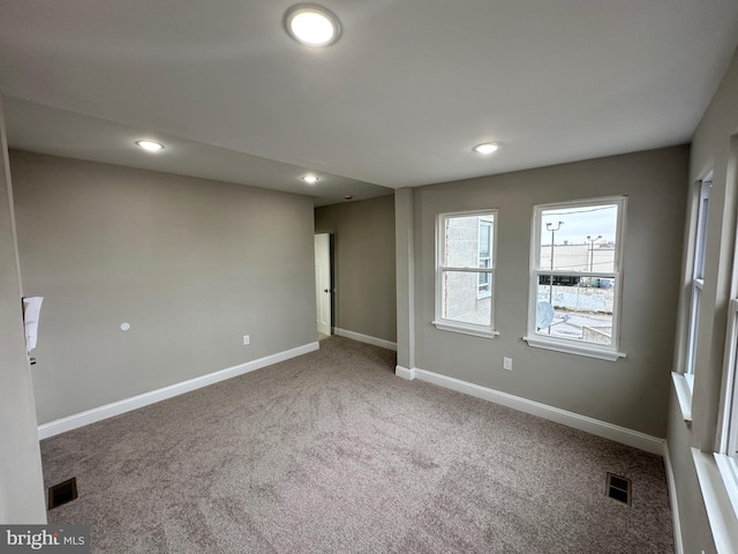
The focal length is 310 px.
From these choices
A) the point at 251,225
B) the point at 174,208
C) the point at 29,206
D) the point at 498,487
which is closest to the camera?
the point at 498,487

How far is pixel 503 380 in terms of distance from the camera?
322cm

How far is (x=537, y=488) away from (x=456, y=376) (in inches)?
59.4

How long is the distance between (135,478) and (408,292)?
2981 millimetres

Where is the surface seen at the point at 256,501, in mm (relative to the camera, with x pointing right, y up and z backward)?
(-733, -1462, -2021)

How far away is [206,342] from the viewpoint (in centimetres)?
377

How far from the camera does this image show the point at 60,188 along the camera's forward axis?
9.01 ft

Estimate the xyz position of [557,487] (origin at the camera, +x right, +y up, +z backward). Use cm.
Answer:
(129, -143, -211)

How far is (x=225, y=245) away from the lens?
3.88 meters

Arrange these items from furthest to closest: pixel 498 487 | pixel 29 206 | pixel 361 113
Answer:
pixel 29 206 → pixel 498 487 → pixel 361 113

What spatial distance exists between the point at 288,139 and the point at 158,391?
3.10m

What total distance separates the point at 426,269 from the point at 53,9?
335cm

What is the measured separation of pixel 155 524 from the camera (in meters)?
1.86

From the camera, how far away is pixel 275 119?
5.70 ft

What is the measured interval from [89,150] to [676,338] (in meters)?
4.84

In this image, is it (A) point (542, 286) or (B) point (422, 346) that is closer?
(A) point (542, 286)

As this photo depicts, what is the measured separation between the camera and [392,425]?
9.43 ft

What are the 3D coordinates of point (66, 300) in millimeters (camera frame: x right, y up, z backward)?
(-2750, -215, -2816)

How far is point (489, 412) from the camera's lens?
10.1 ft

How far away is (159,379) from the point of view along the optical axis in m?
3.41

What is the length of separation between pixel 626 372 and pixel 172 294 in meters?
4.44

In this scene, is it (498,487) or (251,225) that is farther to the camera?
(251,225)

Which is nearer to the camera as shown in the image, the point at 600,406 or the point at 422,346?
the point at 600,406
